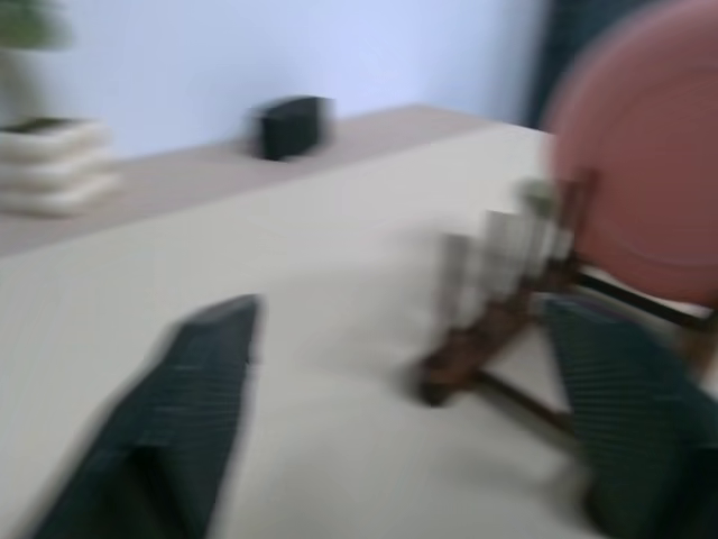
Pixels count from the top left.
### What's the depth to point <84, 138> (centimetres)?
approximately 46.0cm

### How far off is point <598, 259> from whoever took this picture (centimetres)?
approximately 32.0cm

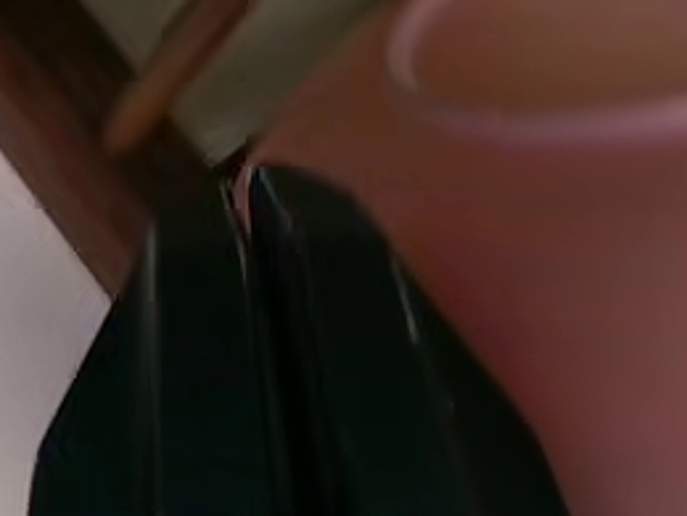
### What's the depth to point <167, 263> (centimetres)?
approximately 7.4cm

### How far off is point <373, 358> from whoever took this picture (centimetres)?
approximately 6.9cm

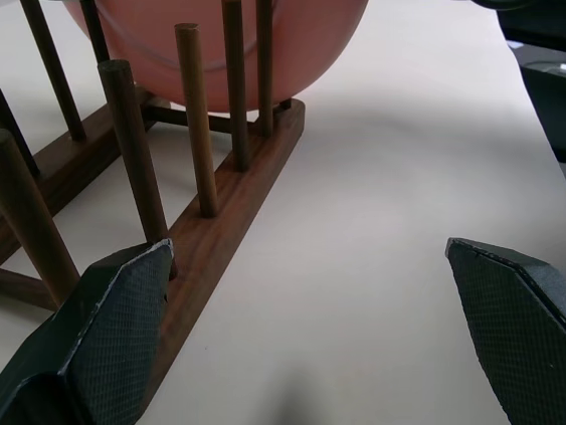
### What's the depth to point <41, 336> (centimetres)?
approximately 6.0cm

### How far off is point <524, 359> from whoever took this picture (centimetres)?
approximately 7.2cm

